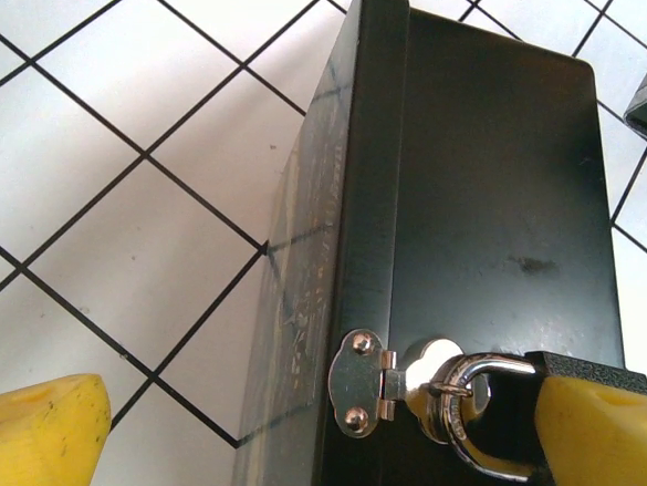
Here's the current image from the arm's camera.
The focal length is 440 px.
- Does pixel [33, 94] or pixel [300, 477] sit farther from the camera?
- pixel [33, 94]
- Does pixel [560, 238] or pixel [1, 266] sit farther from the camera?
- pixel [1, 266]
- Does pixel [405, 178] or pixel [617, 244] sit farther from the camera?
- pixel [617, 244]
